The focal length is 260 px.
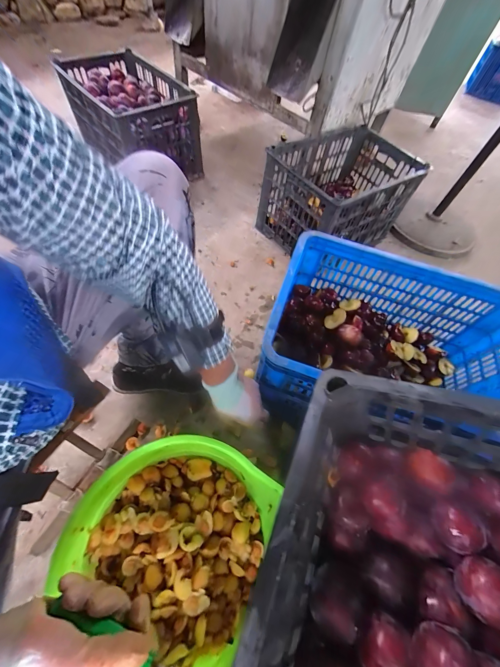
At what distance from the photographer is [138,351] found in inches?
21.07

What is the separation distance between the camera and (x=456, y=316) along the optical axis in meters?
0.639

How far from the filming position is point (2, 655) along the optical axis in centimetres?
19.6

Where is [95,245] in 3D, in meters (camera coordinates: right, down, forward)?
(-0.145, -0.083, 0.242)

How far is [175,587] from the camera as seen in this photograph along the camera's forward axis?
0.334 m

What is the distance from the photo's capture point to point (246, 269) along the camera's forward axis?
37.65 inches

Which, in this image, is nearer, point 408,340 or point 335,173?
point 408,340

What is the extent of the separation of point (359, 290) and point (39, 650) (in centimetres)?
74.7

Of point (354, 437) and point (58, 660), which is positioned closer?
point (58, 660)

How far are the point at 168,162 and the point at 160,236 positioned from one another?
19.3cm

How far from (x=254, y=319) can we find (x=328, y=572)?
0.634m

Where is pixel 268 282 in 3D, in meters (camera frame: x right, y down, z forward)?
(0.067, -0.181, 0.924)

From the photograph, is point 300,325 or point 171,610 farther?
point 300,325

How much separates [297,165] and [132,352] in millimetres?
926

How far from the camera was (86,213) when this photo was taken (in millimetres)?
219

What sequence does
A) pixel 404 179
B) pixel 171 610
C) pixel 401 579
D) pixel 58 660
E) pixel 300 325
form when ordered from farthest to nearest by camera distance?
pixel 404 179
pixel 300 325
pixel 171 610
pixel 401 579
pixel 58 660

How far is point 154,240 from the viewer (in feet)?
0.914

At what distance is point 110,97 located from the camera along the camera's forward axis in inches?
36.55

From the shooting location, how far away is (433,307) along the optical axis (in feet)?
2.112

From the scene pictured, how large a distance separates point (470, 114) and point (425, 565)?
7.475ft

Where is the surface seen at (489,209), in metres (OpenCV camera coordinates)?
(1.326, -0.684, 1.431)

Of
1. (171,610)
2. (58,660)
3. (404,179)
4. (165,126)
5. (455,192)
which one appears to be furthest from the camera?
(455,192)

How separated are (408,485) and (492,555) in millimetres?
87
